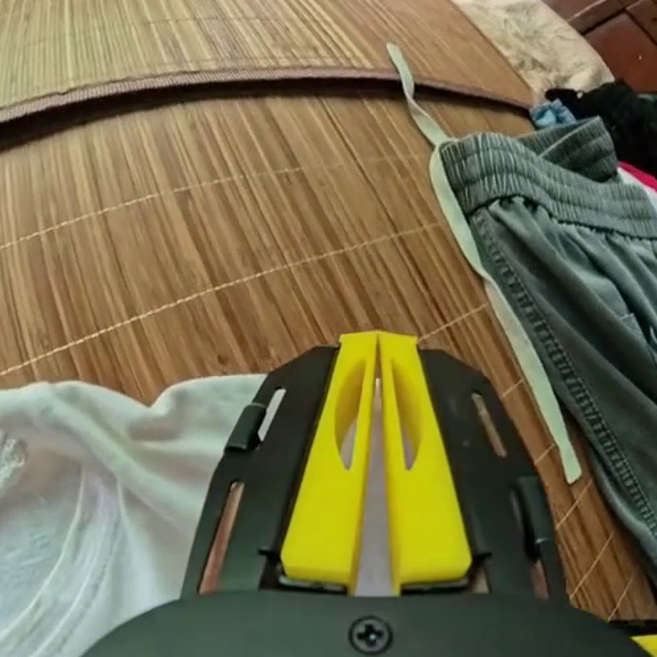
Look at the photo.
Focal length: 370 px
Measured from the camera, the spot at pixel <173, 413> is 19.3 cm away.
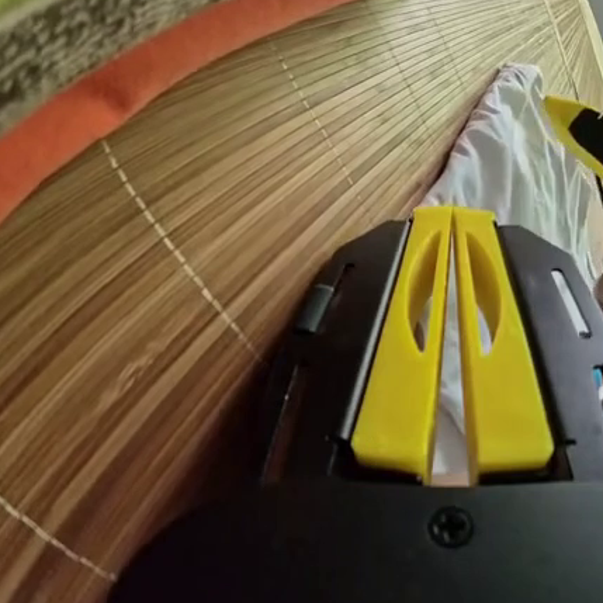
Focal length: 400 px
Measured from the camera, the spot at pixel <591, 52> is 95.0 cm away.
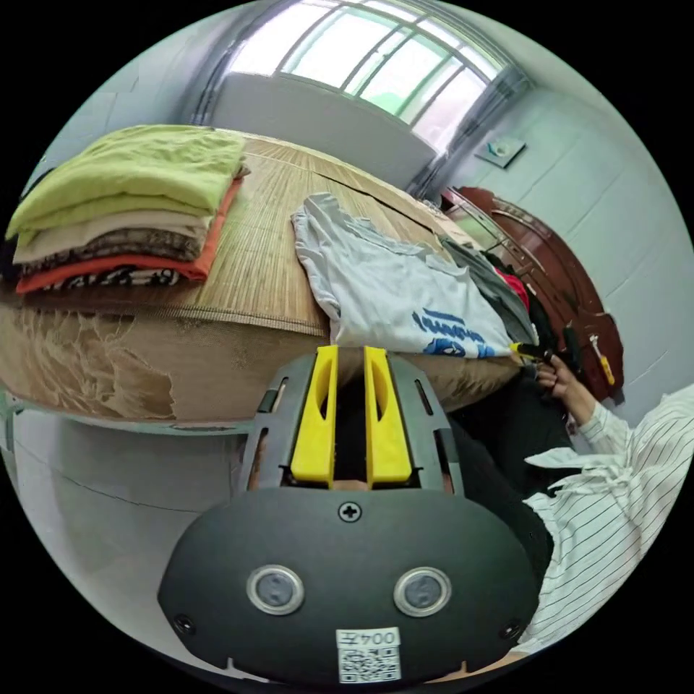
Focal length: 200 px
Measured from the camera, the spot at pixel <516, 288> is 104.9 cm away.
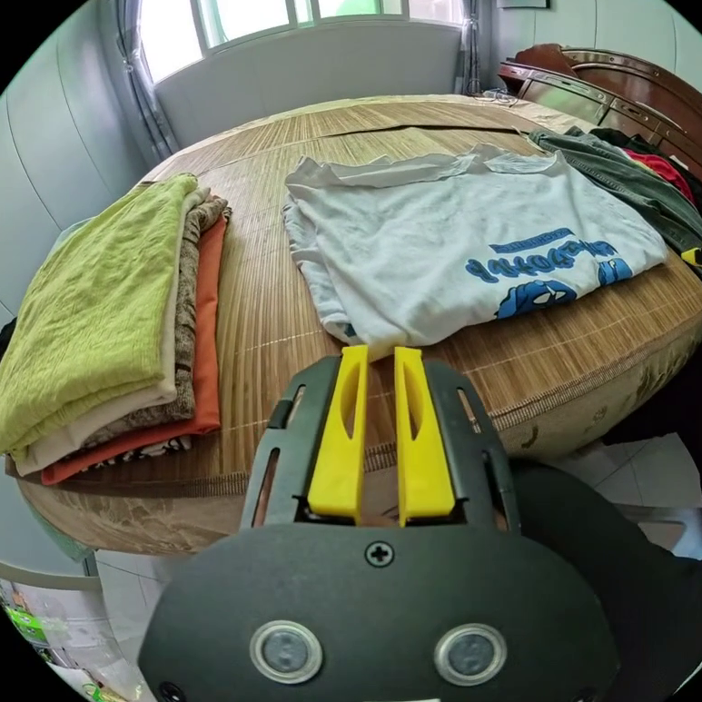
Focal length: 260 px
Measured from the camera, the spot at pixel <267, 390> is 28.9 cm away.
